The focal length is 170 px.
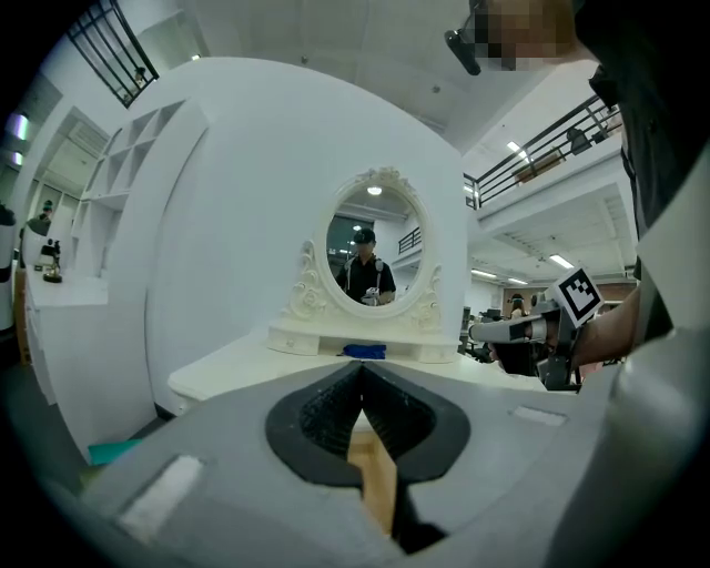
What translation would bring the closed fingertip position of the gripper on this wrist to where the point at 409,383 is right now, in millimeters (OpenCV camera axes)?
(17, -3, -39)

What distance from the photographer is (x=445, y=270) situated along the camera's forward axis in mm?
753

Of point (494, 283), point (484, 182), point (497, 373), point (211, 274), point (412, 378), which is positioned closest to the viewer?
point (412, 378)

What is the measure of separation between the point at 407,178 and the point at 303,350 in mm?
887

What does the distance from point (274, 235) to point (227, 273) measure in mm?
268

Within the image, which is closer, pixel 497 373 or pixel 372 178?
pixel 497 373

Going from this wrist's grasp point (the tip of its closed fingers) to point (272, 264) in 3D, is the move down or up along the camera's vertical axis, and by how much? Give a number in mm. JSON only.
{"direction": "up", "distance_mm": 112}

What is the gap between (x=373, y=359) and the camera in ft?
1.88

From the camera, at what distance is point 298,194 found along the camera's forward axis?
687mm

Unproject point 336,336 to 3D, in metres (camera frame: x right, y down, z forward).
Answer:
(-0.067, 0.191, 0.531)

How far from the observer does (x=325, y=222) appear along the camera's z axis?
2.215ft

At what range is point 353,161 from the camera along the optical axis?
0.73 meters

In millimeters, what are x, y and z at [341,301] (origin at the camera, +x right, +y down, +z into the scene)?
(-63, 89, 654)

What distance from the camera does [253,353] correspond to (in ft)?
1.46

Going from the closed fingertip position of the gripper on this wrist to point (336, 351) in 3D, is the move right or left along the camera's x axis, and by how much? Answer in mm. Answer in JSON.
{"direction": "left", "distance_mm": 86}

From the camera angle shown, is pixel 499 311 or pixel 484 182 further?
pixel 499 311

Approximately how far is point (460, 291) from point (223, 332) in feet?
3.72

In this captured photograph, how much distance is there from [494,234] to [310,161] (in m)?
2.93

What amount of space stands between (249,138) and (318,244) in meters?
0.79

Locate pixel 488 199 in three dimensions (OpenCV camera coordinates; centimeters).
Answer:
(254.5, -154.3, 256.3)

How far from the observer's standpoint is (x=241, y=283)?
0.63 metres

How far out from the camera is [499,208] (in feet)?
6.62

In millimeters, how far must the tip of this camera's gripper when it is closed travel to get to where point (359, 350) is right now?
531

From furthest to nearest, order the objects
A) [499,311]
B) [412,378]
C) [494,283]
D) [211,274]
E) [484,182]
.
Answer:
[494,283]
[499,311]
[484,182]
[211,274]
[412,378]

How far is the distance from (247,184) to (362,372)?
3.041 feet

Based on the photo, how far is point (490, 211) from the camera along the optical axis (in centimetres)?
221.5

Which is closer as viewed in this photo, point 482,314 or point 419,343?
point 419,343
